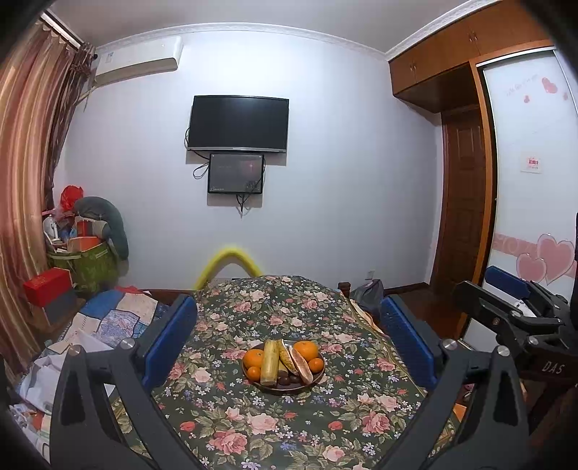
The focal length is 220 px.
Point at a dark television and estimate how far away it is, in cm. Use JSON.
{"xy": [238, 123], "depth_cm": 143.6}
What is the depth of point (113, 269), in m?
1.337
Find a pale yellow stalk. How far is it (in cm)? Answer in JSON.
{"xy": [270, 362], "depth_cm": 40.4}
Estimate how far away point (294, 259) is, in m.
1.797
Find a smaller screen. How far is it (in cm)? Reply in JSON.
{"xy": [236, 172], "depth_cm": 149.3}
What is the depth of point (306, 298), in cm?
84.1
